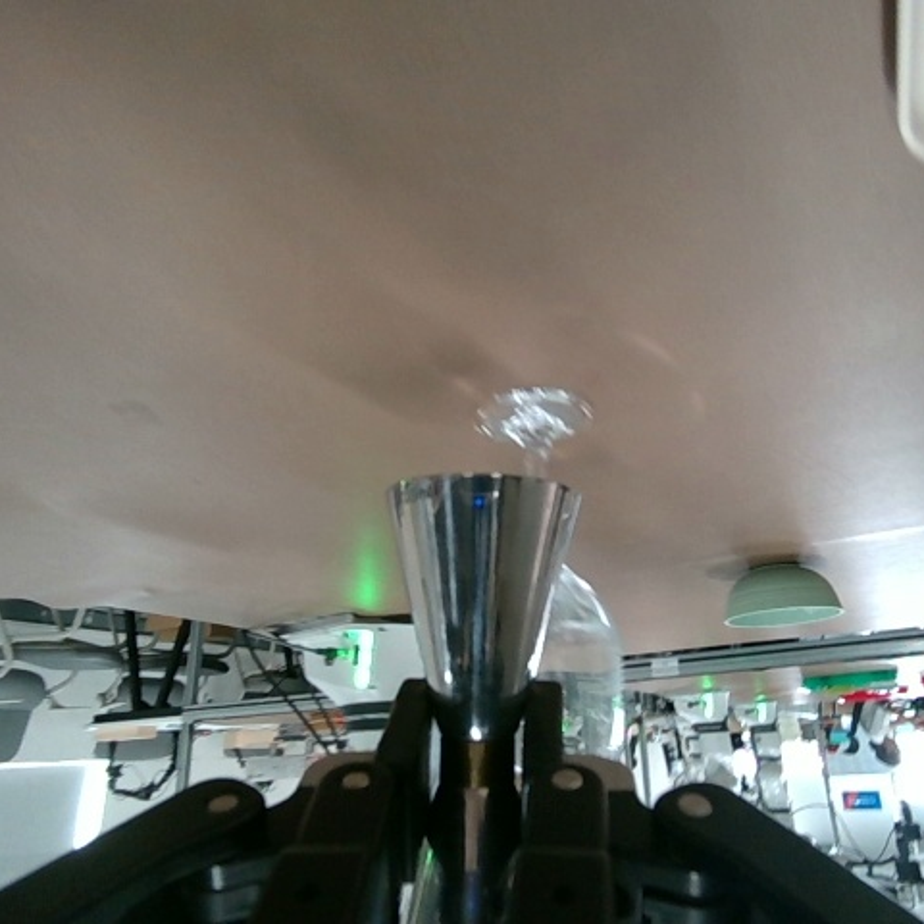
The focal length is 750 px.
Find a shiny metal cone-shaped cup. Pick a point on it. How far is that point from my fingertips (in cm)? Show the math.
Where the fingertips would meet: pixel (478, 752), depth ≈ 16.4 cm
Shiny metal cone-shaped cup: pixel (484, 539), depth ≈ 13.9 cm
Forward = object depth - fingertip depth = 13.9 - 16.4 = -2.5 cm
Right of the fingertips ≈ 0.3 cm
Down from the fingertips ≈ -4.9 cm
Straight-line distance = √(forward² + right² + down²) = √((-2.5)² + 0.3² + (-4.9)²) = 5.5 cm
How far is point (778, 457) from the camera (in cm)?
53.7
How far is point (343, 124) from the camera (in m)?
0.235
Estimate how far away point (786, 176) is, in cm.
26.7
